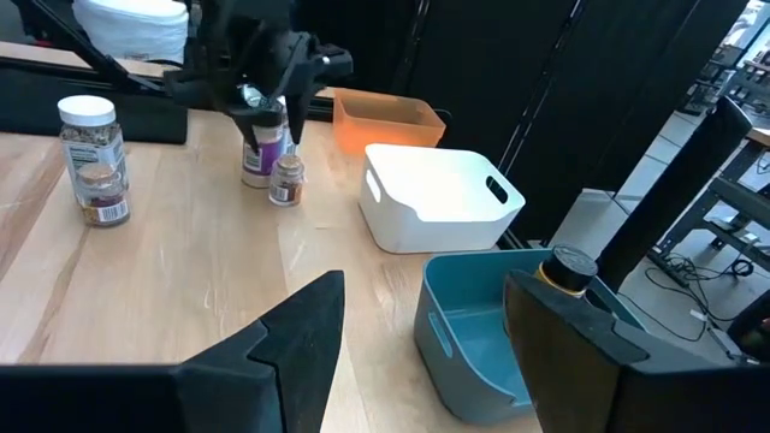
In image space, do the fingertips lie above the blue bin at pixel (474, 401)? yes
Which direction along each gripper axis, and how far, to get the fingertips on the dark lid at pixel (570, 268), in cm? 15.6 cm right, 11.2 cm down, 22.1 cm forward
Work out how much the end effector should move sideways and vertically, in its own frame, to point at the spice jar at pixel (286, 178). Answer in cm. 13.7 cm left, 6.8 cm down
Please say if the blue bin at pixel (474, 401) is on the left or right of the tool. right
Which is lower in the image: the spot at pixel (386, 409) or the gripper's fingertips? the spot at pixel (386, 409)
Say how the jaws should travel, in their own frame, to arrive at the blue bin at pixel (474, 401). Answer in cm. 5.6 cm right, 18.4 cm down, 13.8 cm forward
